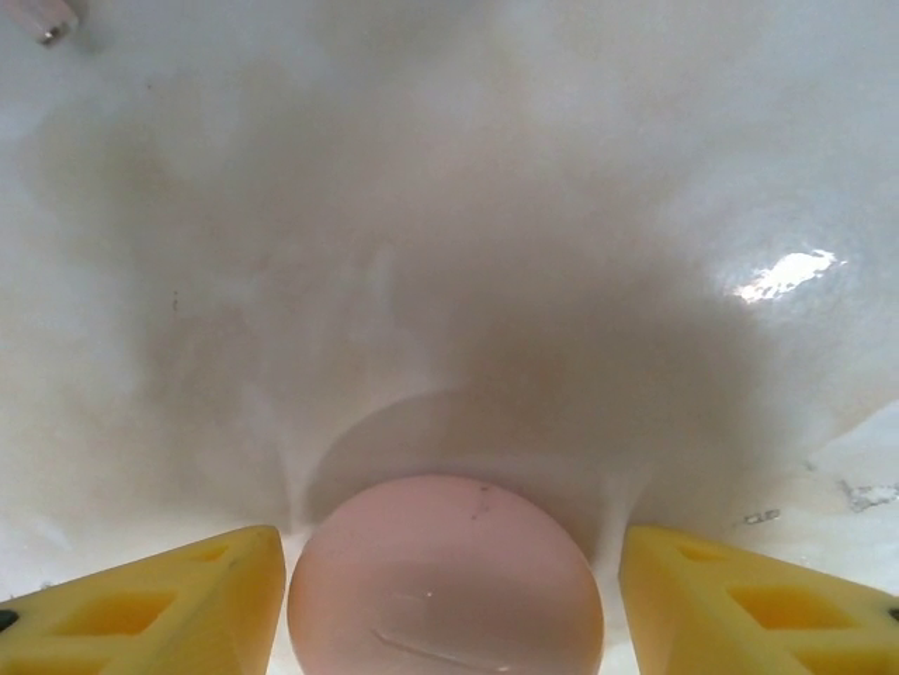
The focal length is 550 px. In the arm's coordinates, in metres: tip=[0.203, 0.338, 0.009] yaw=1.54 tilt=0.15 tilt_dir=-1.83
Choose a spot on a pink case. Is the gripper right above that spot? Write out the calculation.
Pink case: at (445, 598)
Going straight down, the gripper lands at: (453, 552)
Error right in the image ≈ 0.001 m
Error up in the image ≈ 0.004 m
Image right, in the arm's axes = (cos(yaw), sin(yaw)) = (cos(1.54), sin(1.54)) = (0.031, 1.000)
Image up, in the arm's axes = (-sin(yaw), cos(yaw)) = (-1.000, 0.031)
Move = error right * image right + error up * image up = 0.001 * (0.031, 1.000) + 0.004 * (-1.000, 0.031) = (-0.004, 0.001) m
Target = tip + move = (0.203, 0.338) + (-0.004, 0.001) = (0.199, 0.339) m
Distance to move = sqrt((-0.004)^2 + 0.001^2) = 0.004 m
Lined up (within 0.02 m)? 0.004 < 0.02, so yes
